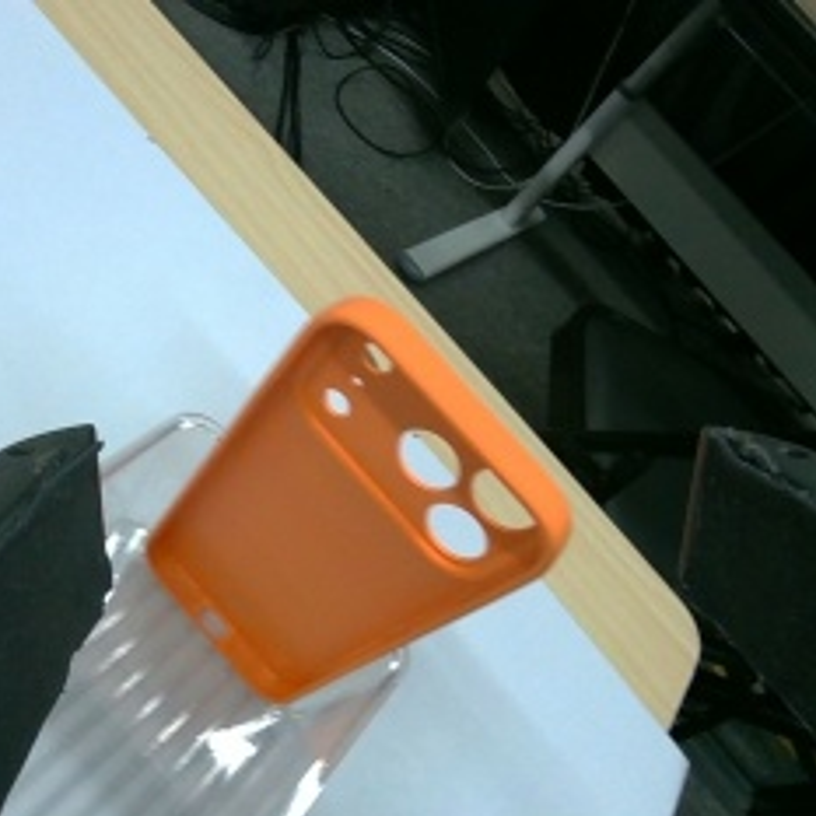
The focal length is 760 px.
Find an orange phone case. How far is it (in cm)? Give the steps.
Location: (337, 537)
Opposite edges: (246, 408), (439, 625)
Size in pixels = sqrt((439 - 246)**2 + (625 - 408)**2) = 290 px
Actual size ~ 7.5 cm
Depth = focal length * actual size / size in pixels = 760 * 7.5 / 290 = 19.7 cm
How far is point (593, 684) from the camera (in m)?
0.35
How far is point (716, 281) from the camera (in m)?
1.46
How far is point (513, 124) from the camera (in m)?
1.86
